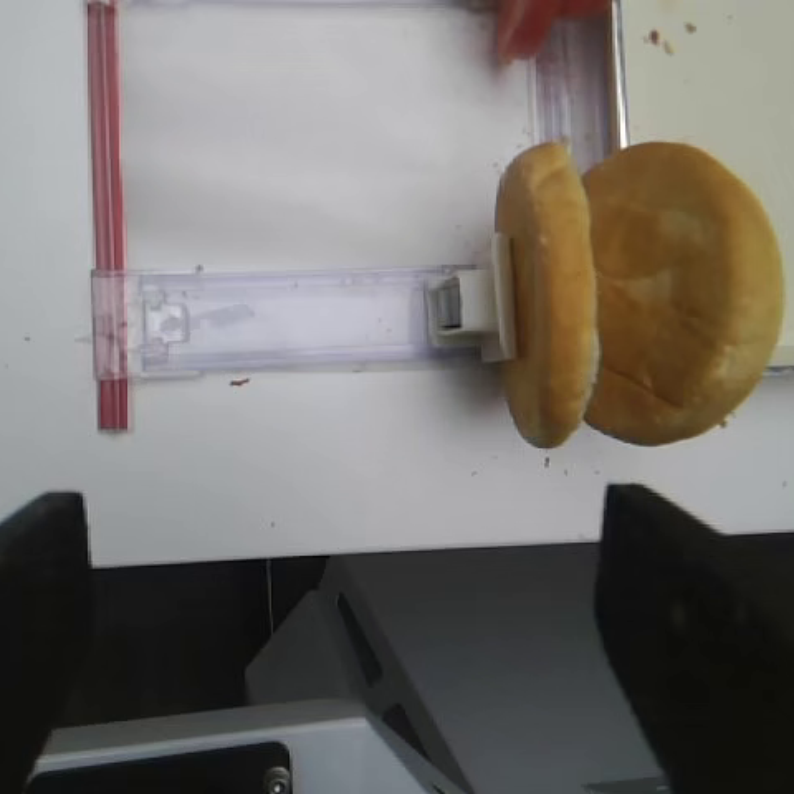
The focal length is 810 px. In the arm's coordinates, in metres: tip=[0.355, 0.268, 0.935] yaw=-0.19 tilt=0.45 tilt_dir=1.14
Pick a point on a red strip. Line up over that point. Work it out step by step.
Red strip: pixel (110, 230)
Spot straight below the gripper: (282, 467)
Offset right in the picture ≈ -0.063 m
Offset up in the picture ≈ 0.087 m
Picture right, in the arm's axes = (cos(yaw), sin(yaw)) = (cos(-0.19), sin(-0.19)) = (0.982, -0.189)
Picture up, in the arm's axes = (-sin(yaw), cos(yaw)) = (0.189, 0.982)
Move = offset right * picture right + offset up * picture up = -0.063 * (0.982, -0.189) + 0.087 * (0.189, 0.982) = (-0.045, 0.097) m
New position = tip + move = (0.355, 0.268) + (-0.045, 0.097) = (0.310, 0.365) m
Length of the move = sqrt((-0.045)^2 + 0.097^2) = 0.107 m
Already lined up (within 0.02 m)? 0.107 >= 0.02, so no
